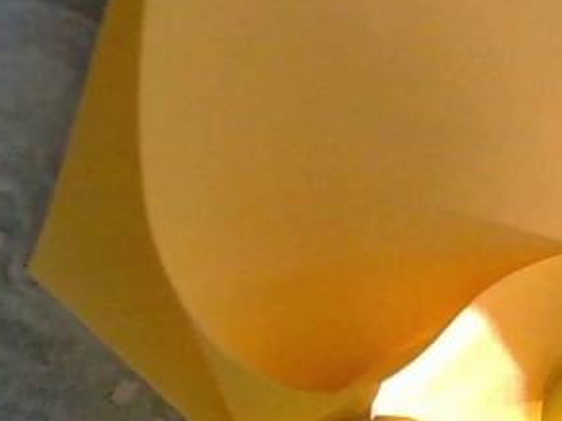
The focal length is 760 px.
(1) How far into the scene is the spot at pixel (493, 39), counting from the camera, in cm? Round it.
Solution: 6 cm
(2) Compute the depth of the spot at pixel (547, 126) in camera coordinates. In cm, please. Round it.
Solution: 7 cm
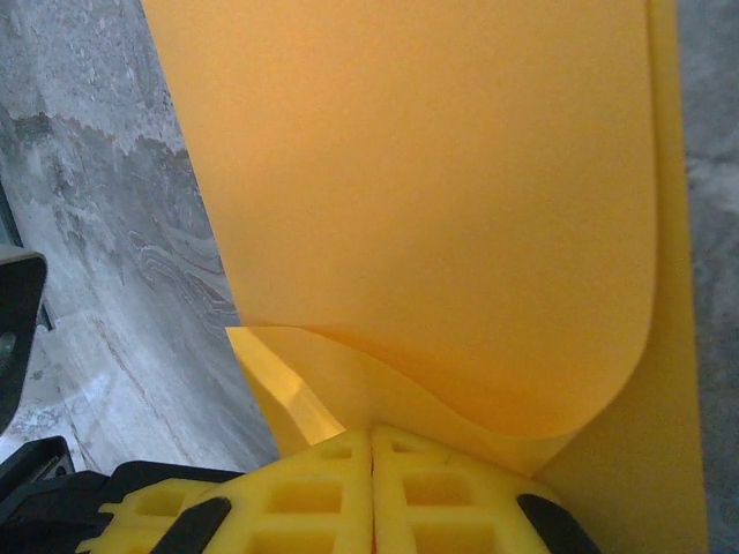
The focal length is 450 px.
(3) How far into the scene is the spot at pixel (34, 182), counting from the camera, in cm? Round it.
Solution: 26 cm
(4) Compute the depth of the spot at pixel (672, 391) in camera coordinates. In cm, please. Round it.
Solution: 5 cm
